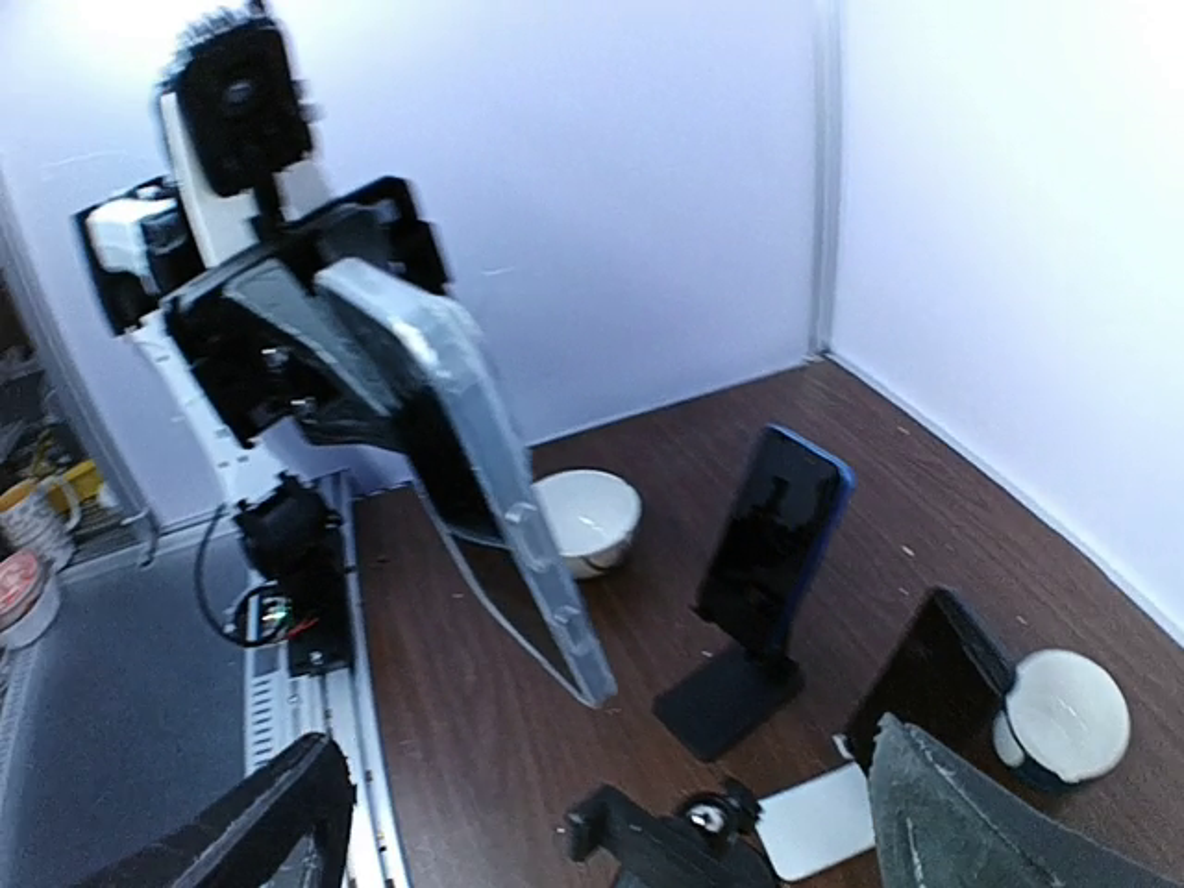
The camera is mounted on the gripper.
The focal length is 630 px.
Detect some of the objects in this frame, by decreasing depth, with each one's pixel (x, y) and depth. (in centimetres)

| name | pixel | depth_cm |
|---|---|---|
| white bowl | [592, 517] | 62.5 |
| black phone stand | [711, 711] | 46.0 |
| blue smartphone | [792, 496] | 37.5 |
| white cup | [1064, 722] | 37.3 |
| black smartphone | [948, 678] | 27.1 |

